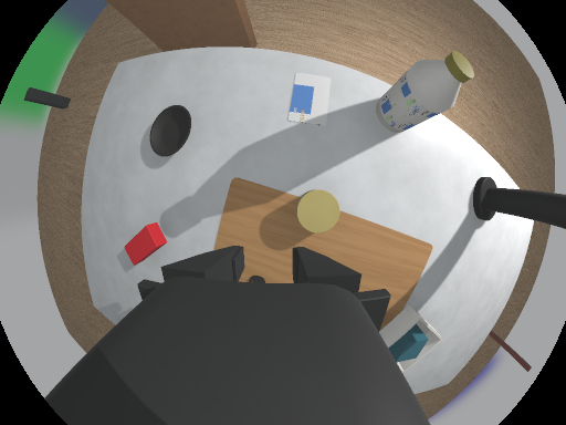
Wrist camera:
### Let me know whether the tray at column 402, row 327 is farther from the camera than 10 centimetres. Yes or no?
yes

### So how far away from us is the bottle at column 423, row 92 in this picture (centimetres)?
12.4 centimetres

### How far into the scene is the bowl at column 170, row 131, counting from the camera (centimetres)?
25.3 centimetres

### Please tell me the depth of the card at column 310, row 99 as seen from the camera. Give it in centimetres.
23.8 centimetres

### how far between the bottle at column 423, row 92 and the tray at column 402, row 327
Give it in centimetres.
34.9 centimetres

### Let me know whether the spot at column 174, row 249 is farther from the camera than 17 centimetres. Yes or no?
yes

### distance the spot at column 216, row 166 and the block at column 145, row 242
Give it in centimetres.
17.7 centimetres

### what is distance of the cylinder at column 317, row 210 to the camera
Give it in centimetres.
23.0 centimetres

